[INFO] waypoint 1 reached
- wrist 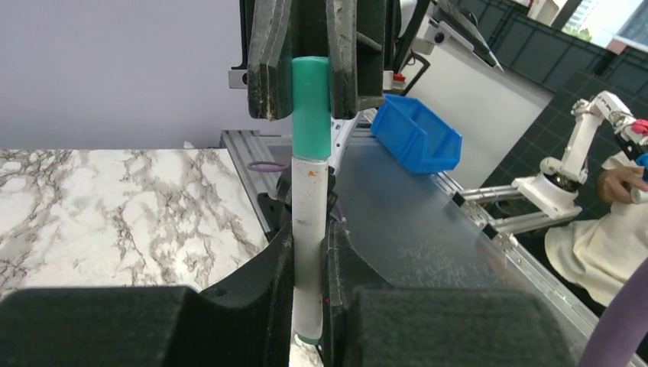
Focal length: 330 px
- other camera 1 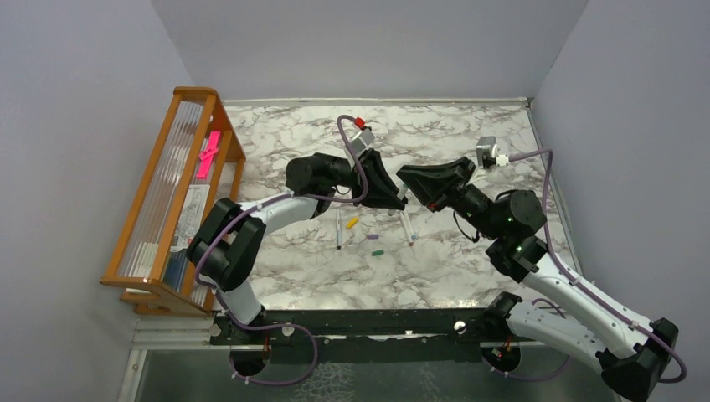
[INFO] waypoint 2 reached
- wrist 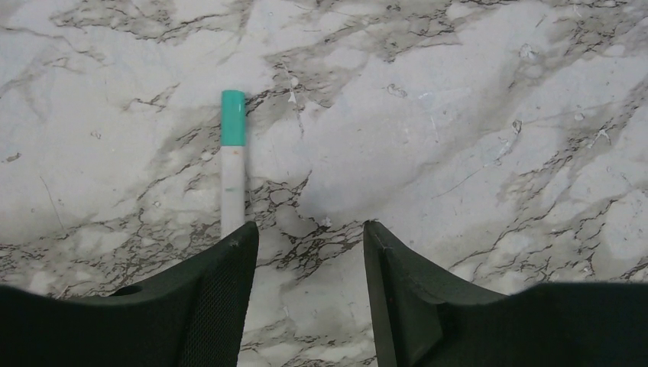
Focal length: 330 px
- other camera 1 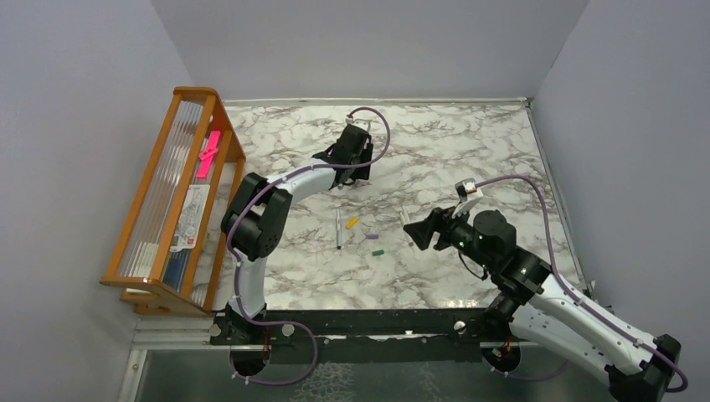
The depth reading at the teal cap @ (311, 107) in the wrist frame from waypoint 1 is 9.4 cm.
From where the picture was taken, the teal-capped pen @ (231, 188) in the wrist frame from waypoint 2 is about 18.9 cm away.
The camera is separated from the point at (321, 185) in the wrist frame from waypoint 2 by 19.6 cm.
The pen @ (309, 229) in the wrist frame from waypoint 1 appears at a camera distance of 11.9 cm.
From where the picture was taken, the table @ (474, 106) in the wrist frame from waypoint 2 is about 20.0 cm away.
